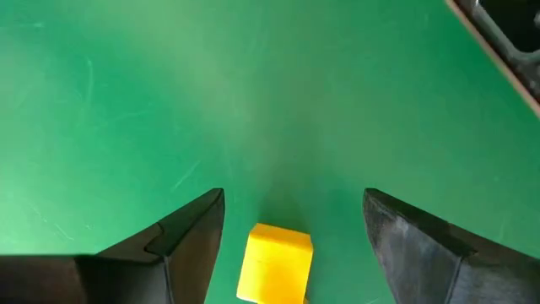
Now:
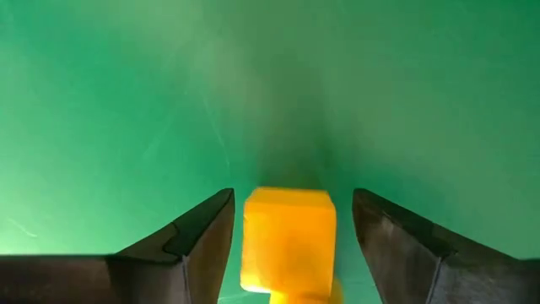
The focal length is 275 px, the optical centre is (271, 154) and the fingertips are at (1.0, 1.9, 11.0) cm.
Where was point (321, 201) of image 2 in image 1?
[304, 240]
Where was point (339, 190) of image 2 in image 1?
[320, 233]
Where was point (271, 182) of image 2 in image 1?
[269, 221]
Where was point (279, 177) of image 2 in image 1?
[276, 220]
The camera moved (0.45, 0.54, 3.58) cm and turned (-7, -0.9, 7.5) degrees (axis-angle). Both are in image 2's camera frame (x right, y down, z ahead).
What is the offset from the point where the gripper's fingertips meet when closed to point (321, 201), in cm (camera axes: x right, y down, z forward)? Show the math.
Same point in image 1: (304, 240)
Lens distortion: small
Without the rotation = (304, 240) rotated by (7, 0.9, -7.5) degrees = (316, 199)
Shift in x = 316 - 321 = -5 px, too small to triangulate
Depth: about 9.1 cm
Right of the camera = (x - centre x) * depth / focal length = (321 - 271) * 9.1 / 275 = 1.7 cm
Down from the camera = (y - centre y) * depth / focal length = (201 - 154) * 9.1 / 275 = 1.6 cm
Offset = (right, down, depth) - fingertips = (1.7, 1.6, 9.1) - (1.0, 1.9, 11.0) = (0.7, -0.3, -1.9) cm
Between the fingers? yes
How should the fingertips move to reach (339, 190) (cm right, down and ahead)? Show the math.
Same point in image 1: (320, 233)
Lens distortion: small
Without the rotation = (320, 233) rotated by (7, 0.9, -7.5) degrees = (331, 191)
Shift in x = 331 - 339 = -8 px, too small to triangulate
Depth: about 11.0 cm
Right of the camera = (x - centre x) * depth / focal length = (339 - 271) * 11.0 / 275 = 2.7 cm
Down from the camera = (y - centre y) * depth / focal length = (190 - 154) * 11.0 / 275 = 1.4 cm
Offset = (right, down, depth) - fingertips = (2.7, 1.4, 11.0) - (1.0, 1.9, 11.0) = (1.7, -0.5, 0.0) cm
Between the fingers? yes
